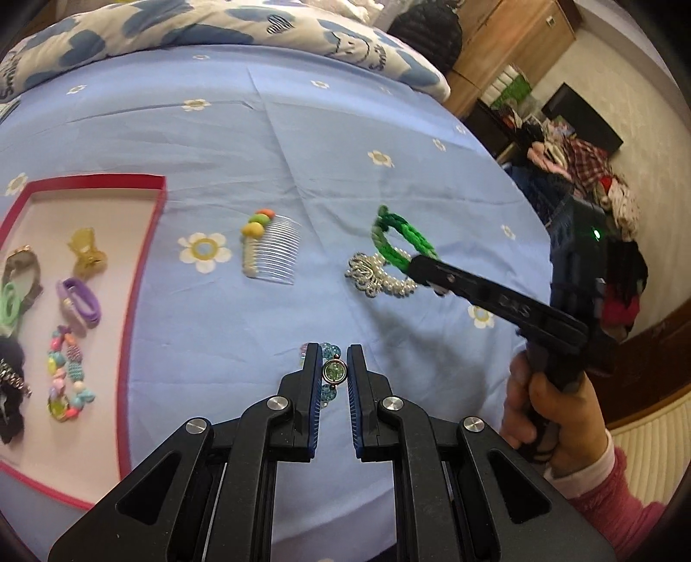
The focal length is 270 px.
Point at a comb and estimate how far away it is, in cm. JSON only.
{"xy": [270, 251], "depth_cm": 24.0}
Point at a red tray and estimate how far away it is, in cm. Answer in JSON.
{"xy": [143, 260], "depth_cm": 17.7}
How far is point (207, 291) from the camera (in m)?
0.201
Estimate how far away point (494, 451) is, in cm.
5.0
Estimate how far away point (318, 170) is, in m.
0.337
